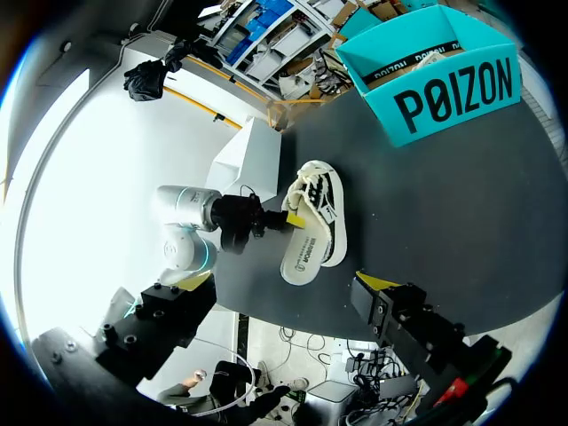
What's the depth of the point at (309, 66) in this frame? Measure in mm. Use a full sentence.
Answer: The camera sees the point at (309, 66) at a depth of 1719 millimeters.
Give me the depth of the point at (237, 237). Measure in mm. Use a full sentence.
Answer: The range from the camera to the point at (237, 237) is 335 millimeters.
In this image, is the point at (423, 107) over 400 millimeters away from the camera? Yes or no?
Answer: no
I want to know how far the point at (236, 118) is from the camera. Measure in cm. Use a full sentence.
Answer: From the viewpoint of this photo, the point at (236, 118) is 220.0 centimeters away.
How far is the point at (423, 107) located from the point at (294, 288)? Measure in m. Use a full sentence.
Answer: A straight line from the point at (423, 107) to the point at (294, 288) would be 0.471 meters long.
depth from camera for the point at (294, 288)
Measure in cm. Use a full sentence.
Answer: In this image, the depth of the point at (294, 288) is roughly 42.1 centimeters.
